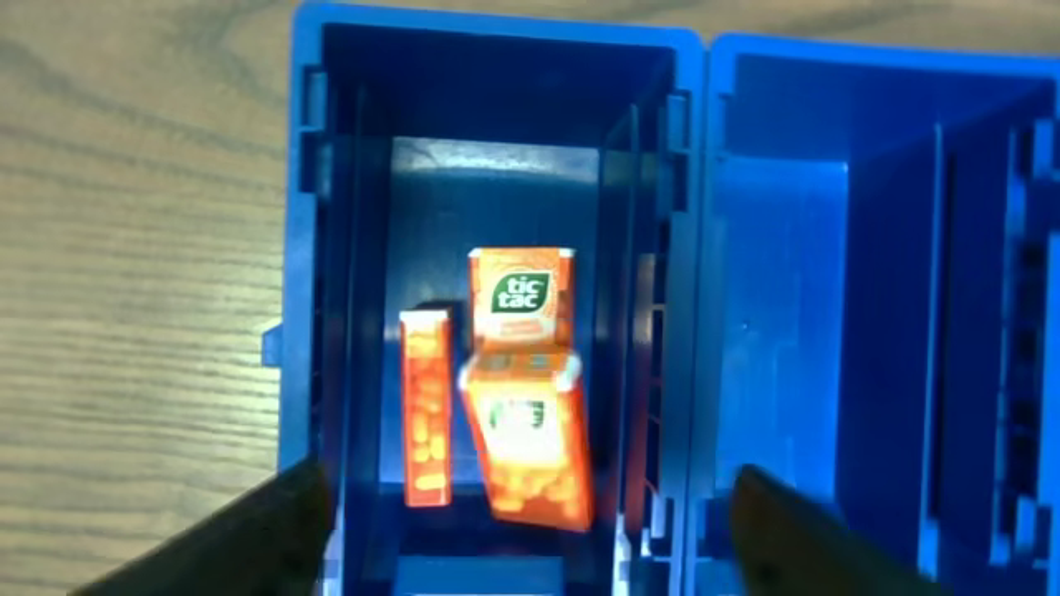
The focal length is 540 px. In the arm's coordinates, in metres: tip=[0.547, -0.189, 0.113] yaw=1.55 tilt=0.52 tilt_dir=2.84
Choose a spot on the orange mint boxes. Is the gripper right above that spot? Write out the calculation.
Orange mint boxes: at (529, 472)
Where the gripper would land: (497, 419)
Gap right in the image ≈ 0.011 m
Gap up in the image ≈ -0.019 m
Image right, in the arm's axes = (cos(yaw), sin(yaw)) = (cos(1.55), sin(1.55)) = (0.021, 1.000)
Image up, in the arm's axes = (-sin(yaw), cos(yaw)) = (-1.000, 0.021)
Move = gap right × image right + gap up × image up = 0.011 × (0.021, 1.000) + (-0.019) × (-1.000, 0.021) = (0.019, 0.011) m
Target = tip + move = (0.547, -0.189) + (0.019, 0.011) = (0.566, -0.178) m
Distance to move = √(0.019² + 0.011²) = 0.022 m
Lined up (within 0.02 m)? 0.022 ≥ 0.02, so no
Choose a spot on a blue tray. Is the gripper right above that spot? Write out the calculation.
Blue tray: at (496, 33)
Where the gripper would land: (497, 419)
Gap right in the image ≈ -0.004 m
Gap up in the image ≈ 0.101 m
Image right, in the arm's axes = (cos(yaw), sin(yaw)) = (cos(1.55), sin(1.55)) = (0.021, 1.000)
Image up, in the arm's axes = (-sin(yaw), cos(yaw)) = (-1.000, 0.021)
Move = gap right × image right + gap up × image up = -0.004 × (0.021, 1.000) + 0.101 × (-1.000, 0.021) = (-0.101, -0.002) m
Target = tip + move = (0.547, -0.189) + (-0.101, -0.002) = (0.446, -0.191) m
Distance to move = √((-0.101)² + (-0.002)²) = 0.101 m
Lined up (within 0.02 m)? 0.101 ≥ 0.02, so no
